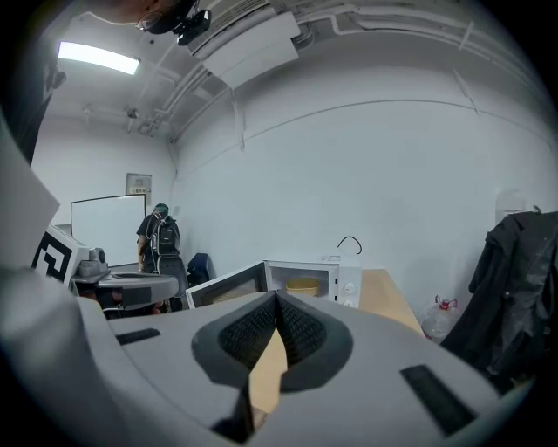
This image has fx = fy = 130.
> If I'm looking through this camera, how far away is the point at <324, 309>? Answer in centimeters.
Around 8.1 cm
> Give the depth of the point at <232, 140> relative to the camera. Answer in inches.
Around 52.0 in
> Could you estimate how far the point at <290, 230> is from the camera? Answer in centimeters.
Around 110.6 cm
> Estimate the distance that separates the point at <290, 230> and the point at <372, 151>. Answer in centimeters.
Around 89.5 cm
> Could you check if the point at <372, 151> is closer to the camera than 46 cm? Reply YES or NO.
NO
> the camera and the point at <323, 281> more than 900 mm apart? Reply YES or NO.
NO
